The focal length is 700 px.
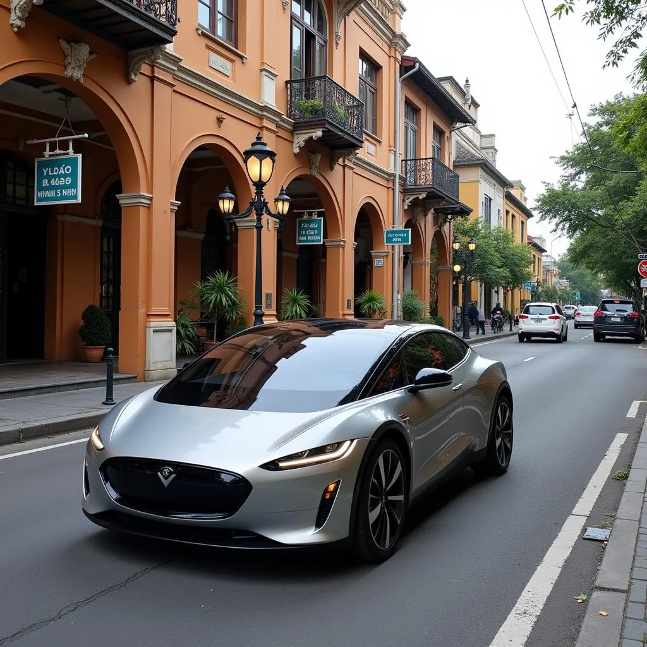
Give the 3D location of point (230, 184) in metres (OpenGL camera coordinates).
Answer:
(-2.76, 4.13, -20.64)

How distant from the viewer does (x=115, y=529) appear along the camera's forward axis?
4070 mm

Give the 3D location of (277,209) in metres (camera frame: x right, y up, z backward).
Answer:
(-1.05, 2.58, -15.76)

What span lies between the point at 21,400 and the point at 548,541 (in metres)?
8.14

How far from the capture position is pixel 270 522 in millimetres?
3725

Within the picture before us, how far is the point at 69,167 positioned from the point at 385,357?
8541mm

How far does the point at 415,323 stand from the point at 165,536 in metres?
2.95

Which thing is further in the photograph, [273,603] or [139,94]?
[139,94]

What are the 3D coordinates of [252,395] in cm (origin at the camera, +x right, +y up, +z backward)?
(-46, -47, -455)

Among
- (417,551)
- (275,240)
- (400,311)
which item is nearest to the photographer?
(417,551)

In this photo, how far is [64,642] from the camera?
3.18 meters

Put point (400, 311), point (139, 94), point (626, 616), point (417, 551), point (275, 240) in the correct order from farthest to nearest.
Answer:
1. point (400, 311)
2. point (275, 240)
3. point (139, 94)
4. point (417, 551)
5. point (626, 616)

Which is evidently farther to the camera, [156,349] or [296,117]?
[296,117]

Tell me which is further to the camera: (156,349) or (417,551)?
(156,349)

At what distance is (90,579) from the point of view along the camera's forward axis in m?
3.91

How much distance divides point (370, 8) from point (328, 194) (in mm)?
7122

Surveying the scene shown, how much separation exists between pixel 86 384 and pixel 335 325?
7605 millimetres

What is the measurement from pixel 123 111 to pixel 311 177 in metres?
8.01

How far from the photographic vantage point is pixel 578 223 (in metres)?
40.8

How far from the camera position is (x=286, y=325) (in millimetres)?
5719

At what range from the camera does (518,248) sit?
1619 inches

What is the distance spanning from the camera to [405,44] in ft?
85.8

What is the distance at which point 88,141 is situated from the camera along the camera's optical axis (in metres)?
15.9
